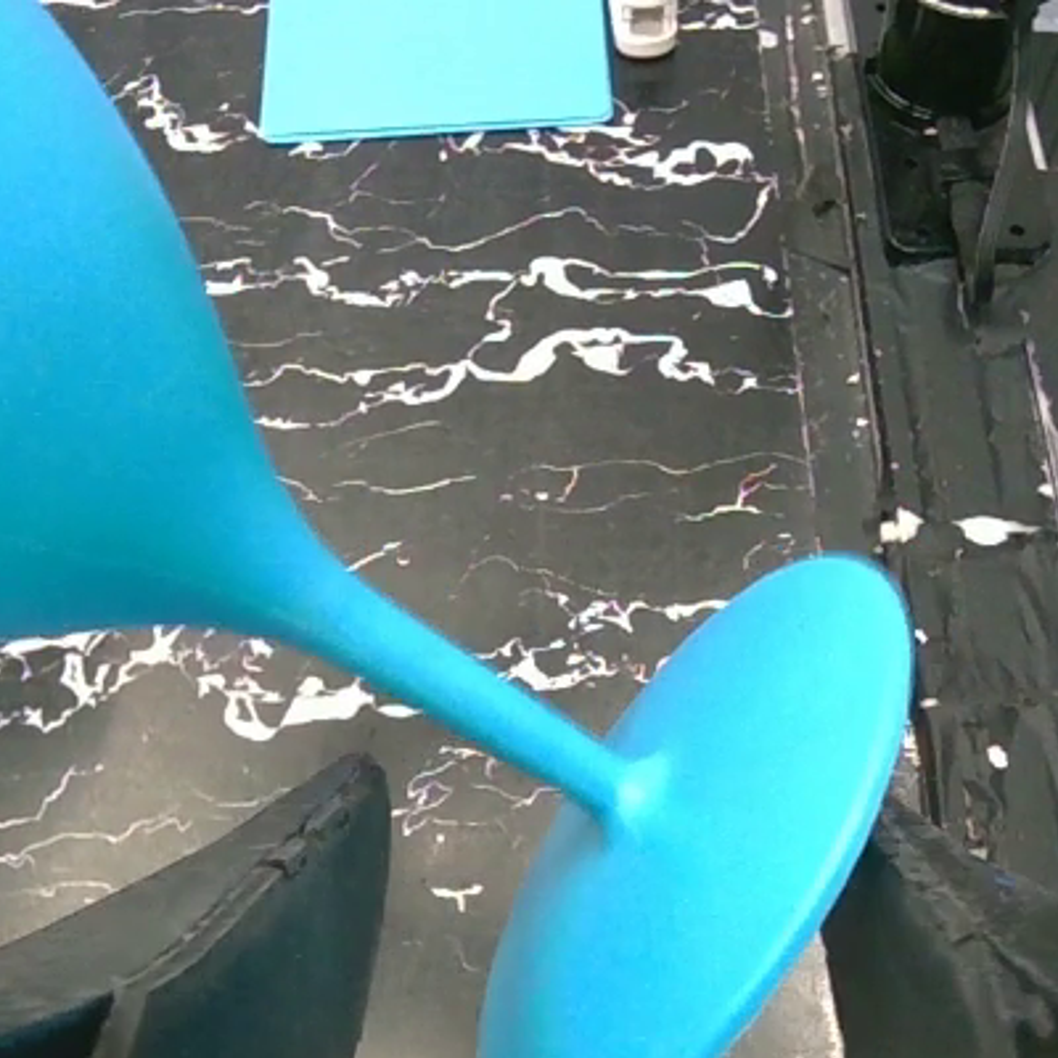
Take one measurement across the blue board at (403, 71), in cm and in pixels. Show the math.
Real span ≈ 16.1 cm
Endpoints: (265, 71), (609, 71)
Span in the image = 609 − 265 = 344 px
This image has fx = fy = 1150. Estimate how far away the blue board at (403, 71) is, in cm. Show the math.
Depth = focal length × real span ÷ span in the image = 1150 × 16.1 ÷ 344 = 53.8 cm
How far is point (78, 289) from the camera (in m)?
0.09
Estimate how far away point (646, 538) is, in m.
0.43
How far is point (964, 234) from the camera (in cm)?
47.4
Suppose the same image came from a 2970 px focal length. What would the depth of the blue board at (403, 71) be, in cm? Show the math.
Depth = focal length × real span ÷ span in the image = 2970 × 16.1 ÷ 344 = 139.0 cm
